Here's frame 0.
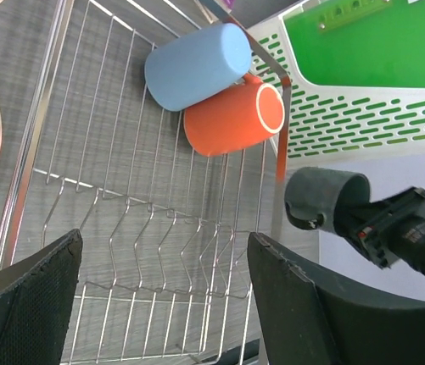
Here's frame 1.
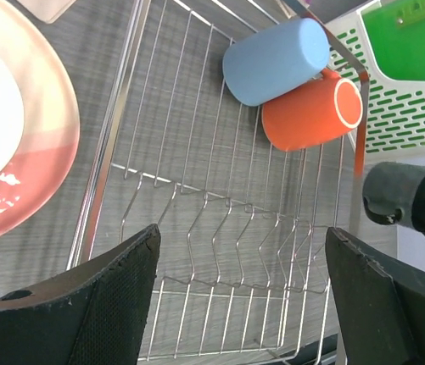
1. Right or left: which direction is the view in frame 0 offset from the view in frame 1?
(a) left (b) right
(b) right
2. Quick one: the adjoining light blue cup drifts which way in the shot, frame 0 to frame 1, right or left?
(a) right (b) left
(a) right
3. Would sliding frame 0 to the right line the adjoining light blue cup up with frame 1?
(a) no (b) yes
(b) yes
